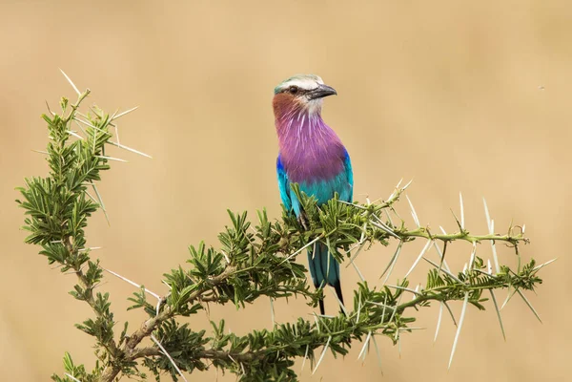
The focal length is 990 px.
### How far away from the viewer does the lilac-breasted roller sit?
89.8 centimetres

